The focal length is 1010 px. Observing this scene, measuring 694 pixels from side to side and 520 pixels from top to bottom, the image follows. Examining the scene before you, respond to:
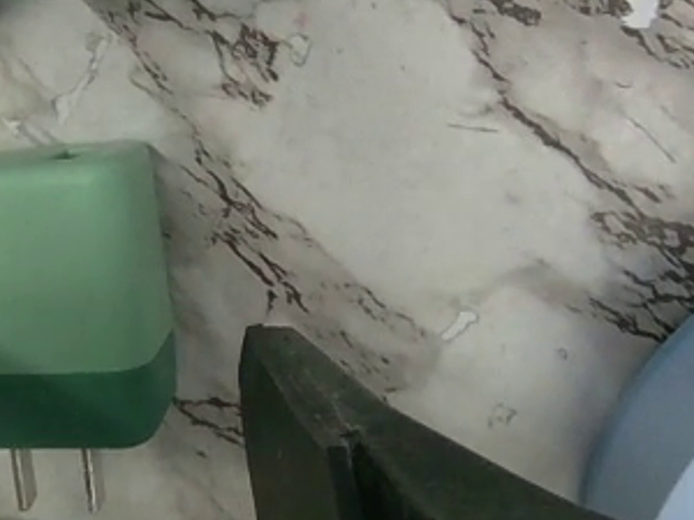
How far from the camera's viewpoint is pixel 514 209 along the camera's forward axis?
6.60 inches

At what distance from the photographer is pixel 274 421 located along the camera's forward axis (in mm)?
123

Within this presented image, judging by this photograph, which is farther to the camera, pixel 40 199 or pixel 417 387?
pixel 417 387

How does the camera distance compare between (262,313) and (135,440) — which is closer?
(135,440)

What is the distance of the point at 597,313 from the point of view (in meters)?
0.172

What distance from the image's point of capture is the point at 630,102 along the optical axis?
0.534 feet

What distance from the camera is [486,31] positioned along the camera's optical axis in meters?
0.160

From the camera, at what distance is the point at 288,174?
0.547 ft

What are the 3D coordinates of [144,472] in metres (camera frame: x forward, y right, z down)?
(0.183, -0.037, 0.039)

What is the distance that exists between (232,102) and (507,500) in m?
0.094

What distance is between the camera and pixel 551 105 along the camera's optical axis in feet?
0.535

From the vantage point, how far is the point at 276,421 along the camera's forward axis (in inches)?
4.83

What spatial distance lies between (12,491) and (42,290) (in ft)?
0.194

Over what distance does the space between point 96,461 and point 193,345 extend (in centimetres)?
3.0

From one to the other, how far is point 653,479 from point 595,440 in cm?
2.3

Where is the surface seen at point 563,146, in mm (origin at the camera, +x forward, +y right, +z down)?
(165, 32, -18)

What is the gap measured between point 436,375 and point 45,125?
0.257 feet

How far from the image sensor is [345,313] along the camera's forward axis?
17.3 centimetres

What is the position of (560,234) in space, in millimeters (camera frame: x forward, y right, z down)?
(169, 32, -4)

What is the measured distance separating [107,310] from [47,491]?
0.057 m
